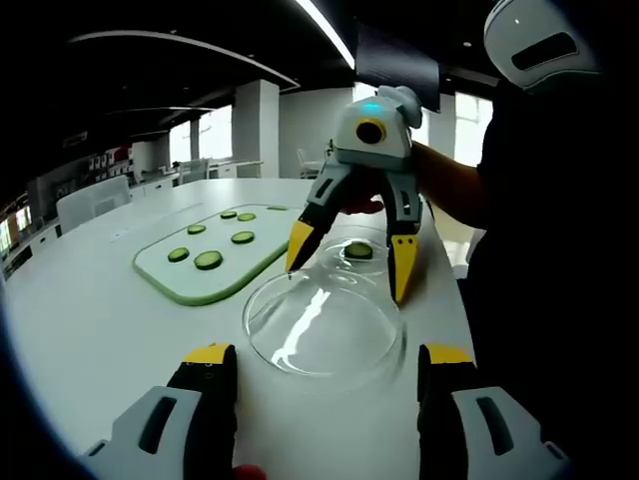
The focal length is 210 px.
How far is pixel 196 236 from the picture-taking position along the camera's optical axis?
0.274 metres

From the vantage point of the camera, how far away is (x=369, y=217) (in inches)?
14.97

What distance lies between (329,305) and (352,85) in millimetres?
5322

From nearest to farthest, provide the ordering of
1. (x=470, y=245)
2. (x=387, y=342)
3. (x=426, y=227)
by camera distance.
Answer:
(x=387, y=342), (x=426, y=227), (x=470, y=245)

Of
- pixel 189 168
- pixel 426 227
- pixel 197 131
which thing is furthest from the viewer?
pixel 197 131

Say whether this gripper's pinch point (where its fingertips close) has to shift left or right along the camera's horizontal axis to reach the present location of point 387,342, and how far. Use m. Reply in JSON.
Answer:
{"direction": "right", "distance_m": 0.045}

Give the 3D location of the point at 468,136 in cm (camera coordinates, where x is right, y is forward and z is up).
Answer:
(315.8, 344.1, 236.7)

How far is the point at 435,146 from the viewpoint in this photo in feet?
12.540

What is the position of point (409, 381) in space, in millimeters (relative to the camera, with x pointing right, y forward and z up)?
(50, 98, -81)

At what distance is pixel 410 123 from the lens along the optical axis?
167 millimetres

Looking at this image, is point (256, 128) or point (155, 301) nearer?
point (155, 301)

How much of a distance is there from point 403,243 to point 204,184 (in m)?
0.987

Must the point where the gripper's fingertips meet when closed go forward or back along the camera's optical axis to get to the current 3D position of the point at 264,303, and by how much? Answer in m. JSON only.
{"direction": "forward", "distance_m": 0.039}

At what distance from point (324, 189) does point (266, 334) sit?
142 millimetres

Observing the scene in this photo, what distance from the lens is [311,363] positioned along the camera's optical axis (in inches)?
4.49

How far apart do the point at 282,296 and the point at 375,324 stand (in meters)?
0.081

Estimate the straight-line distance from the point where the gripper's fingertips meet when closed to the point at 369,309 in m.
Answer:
0.052

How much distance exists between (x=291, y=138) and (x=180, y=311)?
5.381 m

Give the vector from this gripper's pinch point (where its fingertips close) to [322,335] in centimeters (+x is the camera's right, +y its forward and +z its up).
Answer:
(0.0, 1.1, -1.2)

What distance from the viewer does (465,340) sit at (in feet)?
0.395

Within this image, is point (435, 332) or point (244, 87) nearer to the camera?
point (435, 332)

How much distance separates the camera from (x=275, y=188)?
64.3 centimetres

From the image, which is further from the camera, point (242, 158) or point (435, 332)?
point (242, 158)

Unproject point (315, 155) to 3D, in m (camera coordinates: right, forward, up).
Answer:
(-0.263, 4.750, 2.103)

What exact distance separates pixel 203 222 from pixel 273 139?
437.9 centimetres

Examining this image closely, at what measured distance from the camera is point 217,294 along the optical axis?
0.162 metres

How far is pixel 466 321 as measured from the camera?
5.42 inches
